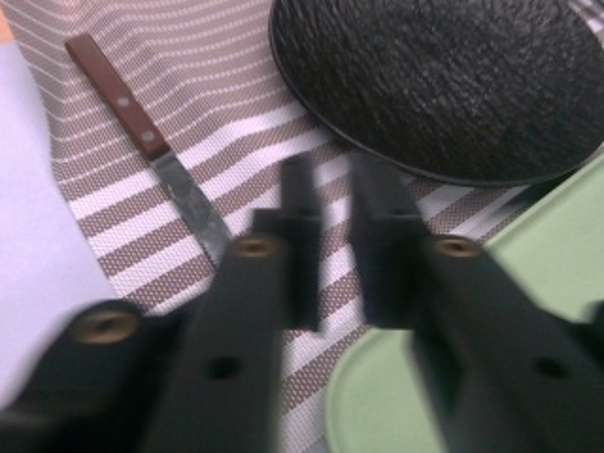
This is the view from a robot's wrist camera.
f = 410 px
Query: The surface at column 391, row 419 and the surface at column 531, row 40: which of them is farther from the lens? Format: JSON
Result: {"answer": "surface at column 531, row 40"}
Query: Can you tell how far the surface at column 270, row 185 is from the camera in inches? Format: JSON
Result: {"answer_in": 8.2}
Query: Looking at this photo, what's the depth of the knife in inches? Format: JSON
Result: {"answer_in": 8.4}
